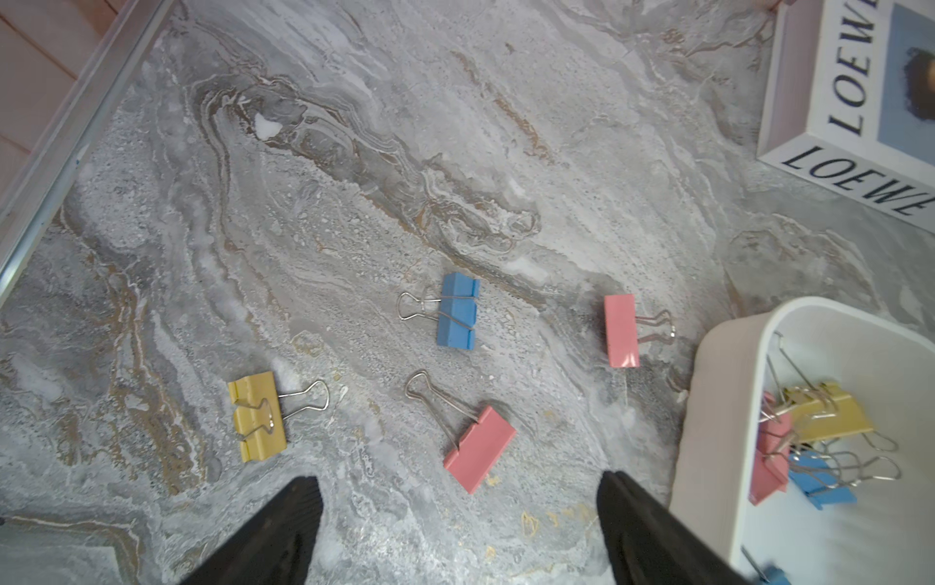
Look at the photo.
Lining up the fingers on the blue clip at pixel (823, 494) means moving them 11.1 in right and 5.9 in down.
Along the gripper's pointing direction, the pink binder clip at pixel (475, 454) lies ahead of the fingertips by 3.7 in.
For the fingertips to be even with the yellow clip at pixel (258, 415), the arm must advance 3.6 in.
The along-axis distance from the fingertips to the blue clip at pixel (823, 494) works out to 3.9 in.
The off-center distance of the yellow clip at pixel (258, 415) from the gripper centerline is 5.0 in left.
